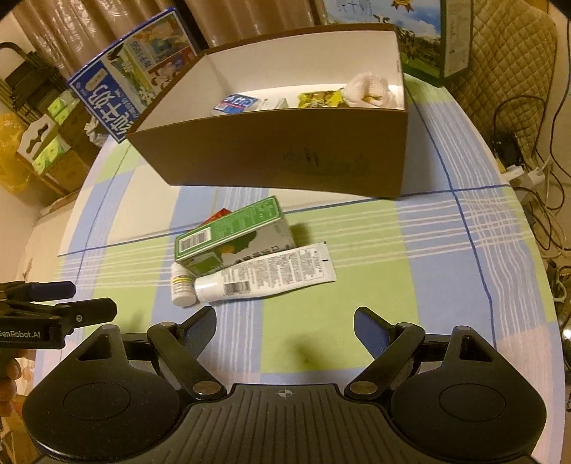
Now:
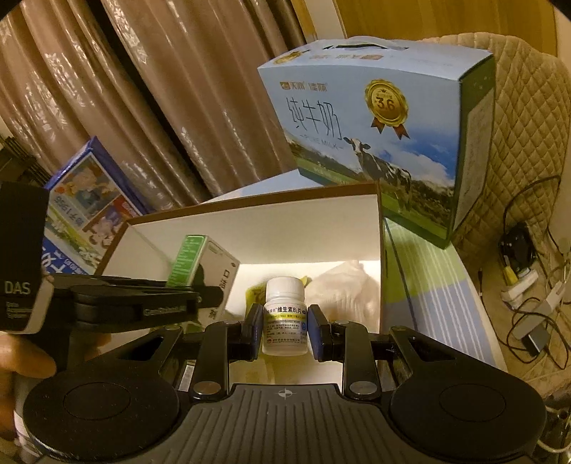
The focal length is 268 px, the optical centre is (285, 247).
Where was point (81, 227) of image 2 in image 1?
[147, 69]
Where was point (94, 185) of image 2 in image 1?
[169, 35]
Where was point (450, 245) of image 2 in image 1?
[444, 87]
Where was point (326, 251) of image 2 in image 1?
[358, 72]
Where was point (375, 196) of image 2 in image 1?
[392, 32]
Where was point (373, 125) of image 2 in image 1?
[392, 5]
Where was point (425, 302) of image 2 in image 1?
[426, 106]
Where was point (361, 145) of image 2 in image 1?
[384, 18]
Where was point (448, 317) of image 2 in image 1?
[442, 115]
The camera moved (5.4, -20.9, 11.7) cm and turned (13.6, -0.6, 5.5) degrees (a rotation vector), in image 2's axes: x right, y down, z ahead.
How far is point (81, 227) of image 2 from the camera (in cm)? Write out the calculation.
Same point in image 1: (147, 69)
Lens distortion: too large to triangulate
Estimated depth ≈ 39.0 cm
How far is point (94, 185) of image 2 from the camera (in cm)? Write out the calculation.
Same point in image 1: (169, 35)
Lens distortion: too large to triangulate
Estimated depth ≈ 36.6 cm
